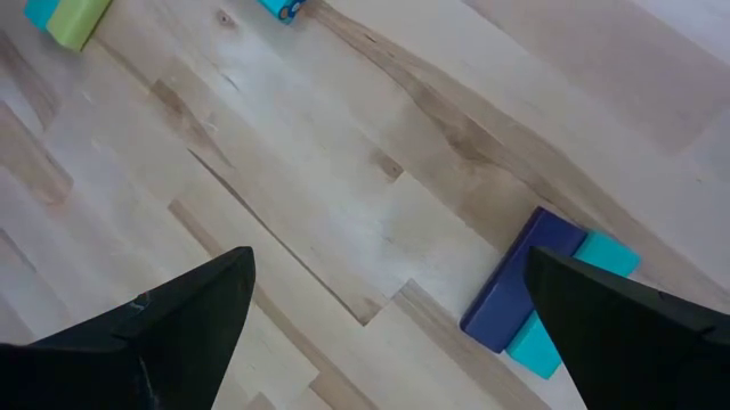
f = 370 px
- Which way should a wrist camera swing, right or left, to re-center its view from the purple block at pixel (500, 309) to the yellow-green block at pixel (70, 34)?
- Left.
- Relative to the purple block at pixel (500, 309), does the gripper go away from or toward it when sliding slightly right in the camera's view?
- Toward.
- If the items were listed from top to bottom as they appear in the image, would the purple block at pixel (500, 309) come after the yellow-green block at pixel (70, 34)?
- Yes.
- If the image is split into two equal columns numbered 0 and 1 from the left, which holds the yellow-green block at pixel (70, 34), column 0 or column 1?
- Column 0.
